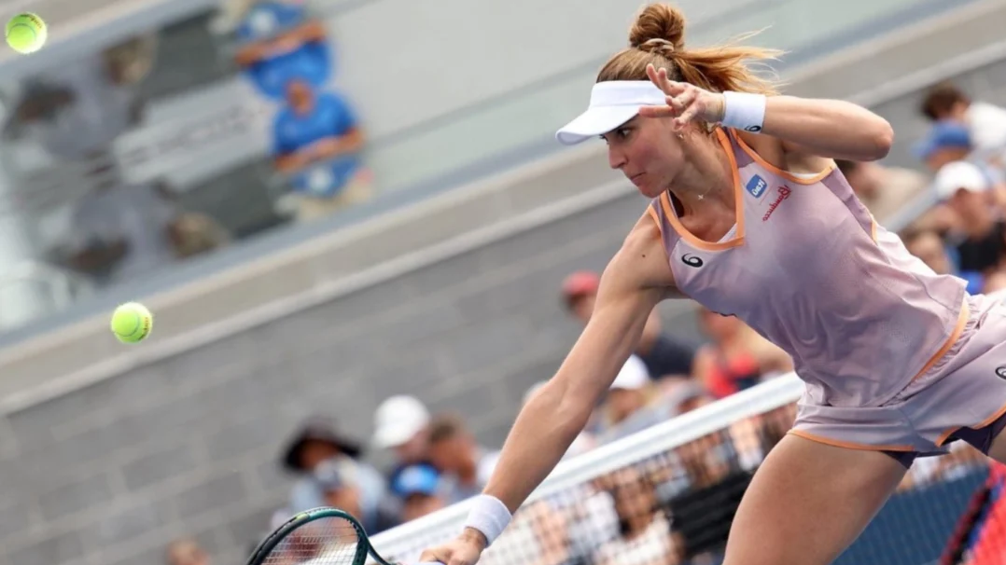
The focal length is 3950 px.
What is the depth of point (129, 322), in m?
16.016
